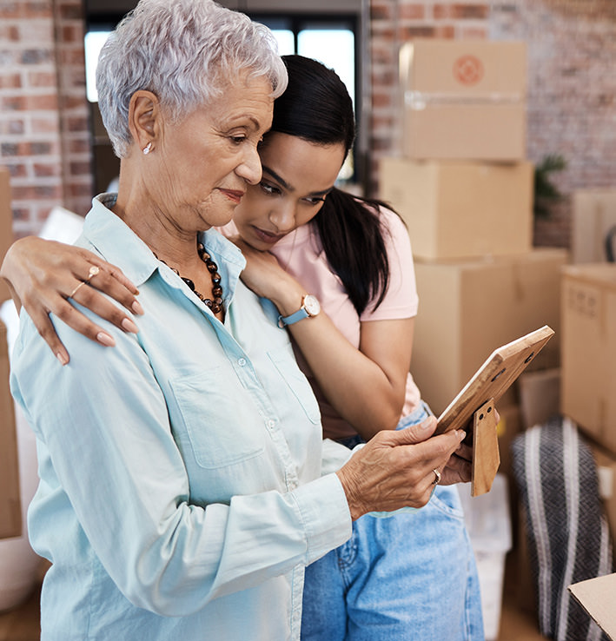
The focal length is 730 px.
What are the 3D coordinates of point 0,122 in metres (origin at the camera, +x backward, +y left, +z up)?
(-2.81, 1.18, 0.76)

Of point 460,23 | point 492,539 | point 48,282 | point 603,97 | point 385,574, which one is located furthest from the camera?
point 603,97

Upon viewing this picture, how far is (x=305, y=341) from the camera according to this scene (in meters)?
1.25

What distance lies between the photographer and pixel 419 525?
130 centimetres

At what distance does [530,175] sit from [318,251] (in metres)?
1.52

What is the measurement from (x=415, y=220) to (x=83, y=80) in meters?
1.45

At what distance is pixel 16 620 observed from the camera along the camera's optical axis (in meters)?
2.26

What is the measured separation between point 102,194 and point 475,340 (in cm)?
163

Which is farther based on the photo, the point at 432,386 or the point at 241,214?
the point at 432,386

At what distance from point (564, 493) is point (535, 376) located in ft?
1.96

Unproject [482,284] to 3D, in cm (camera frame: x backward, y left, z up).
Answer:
(-246, -59, 12)

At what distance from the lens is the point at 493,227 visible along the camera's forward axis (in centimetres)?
261

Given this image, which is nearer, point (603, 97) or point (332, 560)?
point (332, 560)

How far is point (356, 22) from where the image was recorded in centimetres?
294

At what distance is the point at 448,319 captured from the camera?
2428 millimetres

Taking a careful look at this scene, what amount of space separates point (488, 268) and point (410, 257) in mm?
1106

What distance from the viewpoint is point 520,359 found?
0.98 meters

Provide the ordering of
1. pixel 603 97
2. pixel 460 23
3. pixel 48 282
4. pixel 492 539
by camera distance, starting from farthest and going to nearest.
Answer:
pixel 603 97 > pixel 460 23 > pixel 492 539 > pixel 48 282

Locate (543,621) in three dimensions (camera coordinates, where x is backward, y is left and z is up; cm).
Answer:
(-220, -71, -91)

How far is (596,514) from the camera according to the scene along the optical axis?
213 centimetres

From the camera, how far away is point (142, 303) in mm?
940

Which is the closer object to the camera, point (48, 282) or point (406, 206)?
point (48, 282)

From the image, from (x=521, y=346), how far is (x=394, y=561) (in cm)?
52
